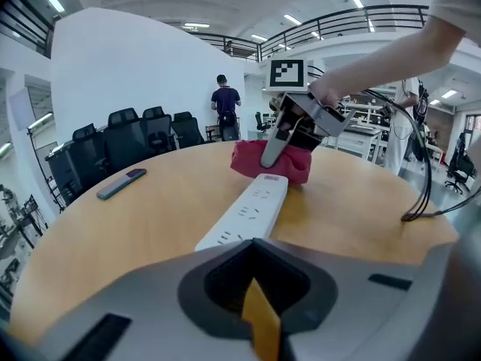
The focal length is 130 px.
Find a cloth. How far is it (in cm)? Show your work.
Location: (293, 162)
Edge pixels: (231, 155), (310, 166)
Span in pixels = √((310 - 231)² + (166 - 155)²) = 80 px
True span ≈ 14.8 cm
Depth = focal length · true span / span in pixels = 130 · 14.8 / 80 = 24.1 cm
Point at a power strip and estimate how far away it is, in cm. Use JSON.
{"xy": [251, 216], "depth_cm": 14.5}
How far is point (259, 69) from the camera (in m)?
4.223
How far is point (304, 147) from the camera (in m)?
0.253
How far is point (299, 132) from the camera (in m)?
0.238
